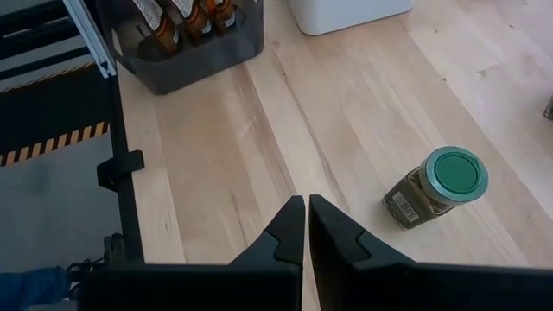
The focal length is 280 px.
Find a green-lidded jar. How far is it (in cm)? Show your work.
Position in the image: (446, 182)
Opposite edges: (423, 162), (447, 211)
Apparent size = √((447 - 423)² + (211 - 162)²) = 55 px
Physical size ≈ 4.3 cm
Depth = focal length × physical size / apparent size = 280 × 4.3 / 55 = 21.9 cm
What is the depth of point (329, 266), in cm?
7.4
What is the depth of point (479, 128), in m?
0.33
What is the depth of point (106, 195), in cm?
121.9
